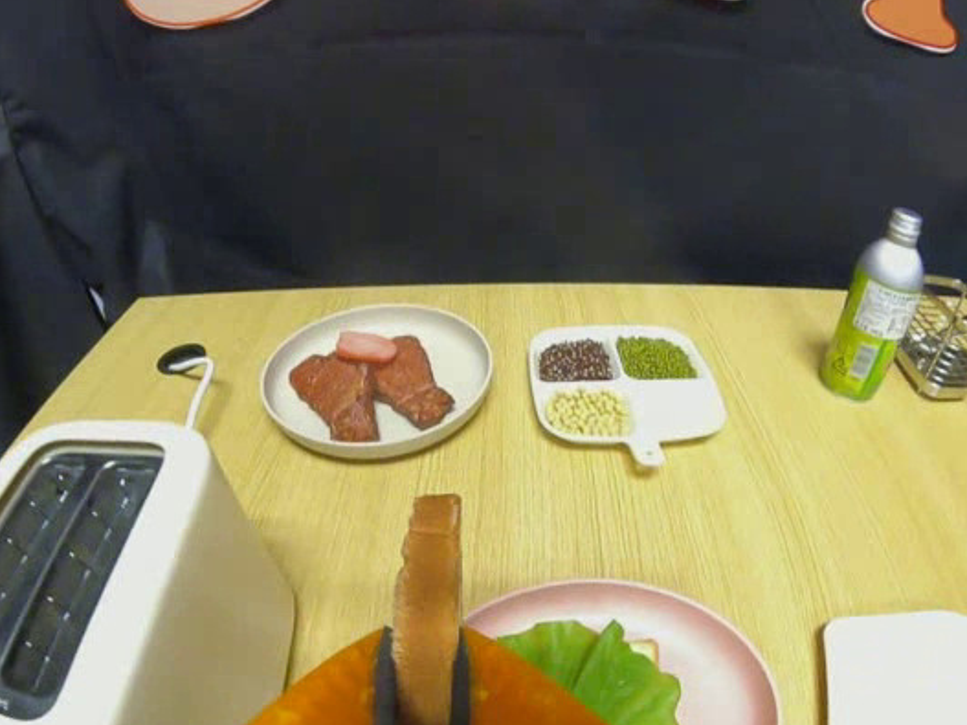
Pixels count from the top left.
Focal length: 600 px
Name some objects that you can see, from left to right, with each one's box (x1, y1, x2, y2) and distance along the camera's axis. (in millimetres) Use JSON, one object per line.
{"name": "white divided plate", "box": [261, 305, 492, 461], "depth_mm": 541}
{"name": "brown meat piece", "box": [288, 354, 378, 442], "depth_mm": 484}
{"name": "brown meat piece", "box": [374, 336, 455, 429], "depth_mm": 500}
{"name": "white divided plate", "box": [527, 325, 727, 468], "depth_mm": 457}
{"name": "green bottle", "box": [820, 207, 925, 400], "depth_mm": 375}

